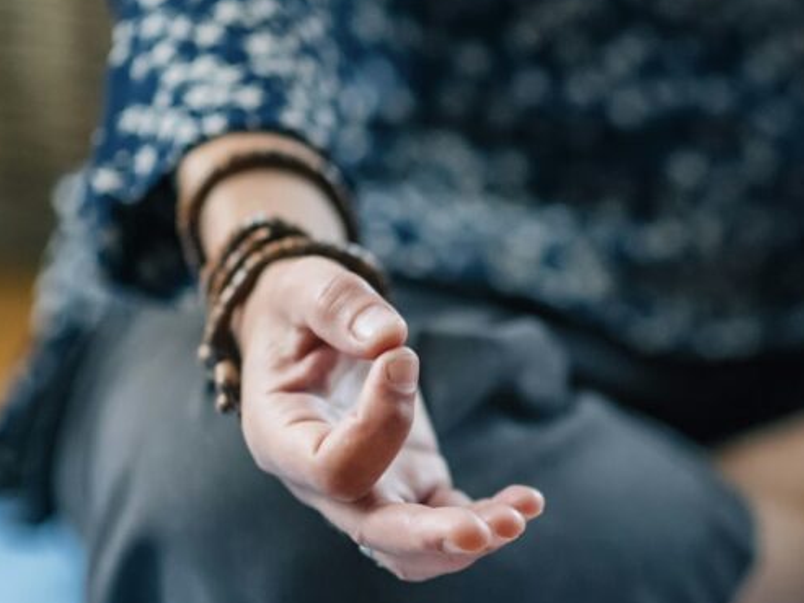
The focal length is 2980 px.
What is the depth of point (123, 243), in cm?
118.7
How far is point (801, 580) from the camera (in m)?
1.366
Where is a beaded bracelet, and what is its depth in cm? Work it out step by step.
Location: (242, 284)
Edges: (199, 357), (309, 237)
Apparent size = √((309 - 199)² + (357 - 237)²) = 163 px
True size ≈ 6.0 cm
Depth = focal length · true size / apparent size = 2980 · 6.0 / 163 = 109.7 cm
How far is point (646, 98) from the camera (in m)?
1.421
